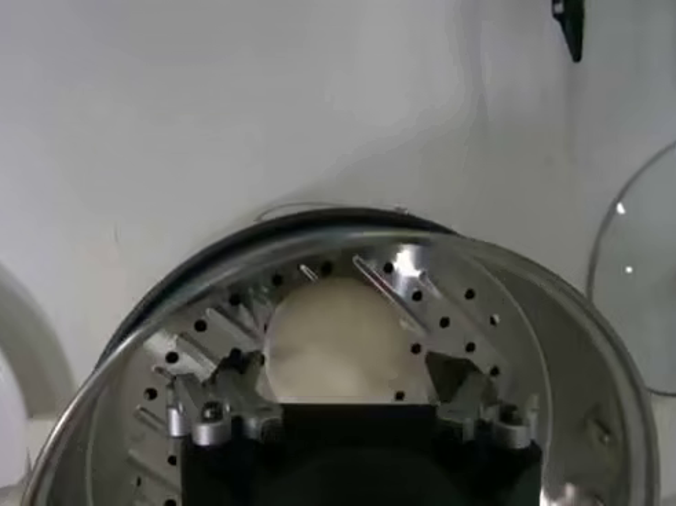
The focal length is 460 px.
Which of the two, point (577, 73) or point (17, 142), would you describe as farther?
point (577, 73)

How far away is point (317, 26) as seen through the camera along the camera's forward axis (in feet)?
1.216

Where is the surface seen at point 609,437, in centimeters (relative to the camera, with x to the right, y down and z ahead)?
(14.8, 10.1, 25.1)

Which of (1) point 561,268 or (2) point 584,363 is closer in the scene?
(2) point 584,363

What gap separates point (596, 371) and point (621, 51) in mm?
348

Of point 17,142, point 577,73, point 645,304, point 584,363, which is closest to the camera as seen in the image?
point 584,363

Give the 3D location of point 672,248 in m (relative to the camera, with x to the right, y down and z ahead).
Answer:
(0.352, -0.005, 0.488)

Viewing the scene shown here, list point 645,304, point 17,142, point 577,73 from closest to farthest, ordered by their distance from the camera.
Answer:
point 17,142, point 577,73, point 645,304

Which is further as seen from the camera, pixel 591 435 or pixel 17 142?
pixel 17 142

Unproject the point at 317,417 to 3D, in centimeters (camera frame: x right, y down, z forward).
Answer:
(-0.7, 5.7, 15.7)

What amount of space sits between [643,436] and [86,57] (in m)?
0.430

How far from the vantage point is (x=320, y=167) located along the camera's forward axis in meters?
0.390

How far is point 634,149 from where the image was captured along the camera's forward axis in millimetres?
459

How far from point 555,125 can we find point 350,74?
0.203m

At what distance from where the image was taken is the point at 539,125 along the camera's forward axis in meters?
0.431

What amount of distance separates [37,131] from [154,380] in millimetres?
227

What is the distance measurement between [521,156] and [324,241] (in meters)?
0.316

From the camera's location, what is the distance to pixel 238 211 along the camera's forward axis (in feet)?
1.246

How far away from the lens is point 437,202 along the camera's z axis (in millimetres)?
420

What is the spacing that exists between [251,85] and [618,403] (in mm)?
328

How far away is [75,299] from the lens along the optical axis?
0.361m

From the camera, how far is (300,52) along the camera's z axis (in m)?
0.371

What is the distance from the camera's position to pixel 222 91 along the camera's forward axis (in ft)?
1.188
